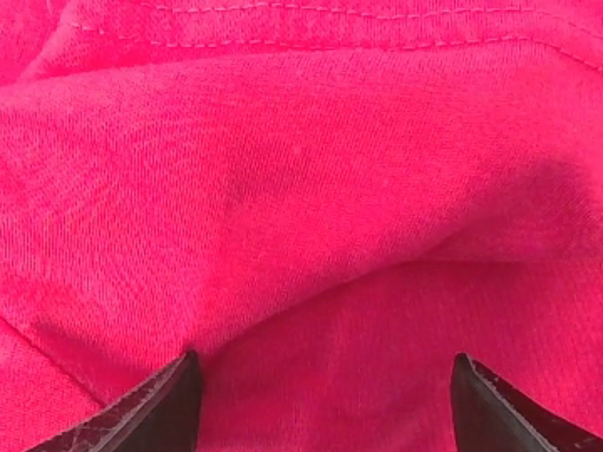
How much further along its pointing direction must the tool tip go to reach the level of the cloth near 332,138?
about 2.6 cm

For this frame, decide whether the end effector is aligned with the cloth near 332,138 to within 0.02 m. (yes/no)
no

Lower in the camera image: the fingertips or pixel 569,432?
pixel 569,432

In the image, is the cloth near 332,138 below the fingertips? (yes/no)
no

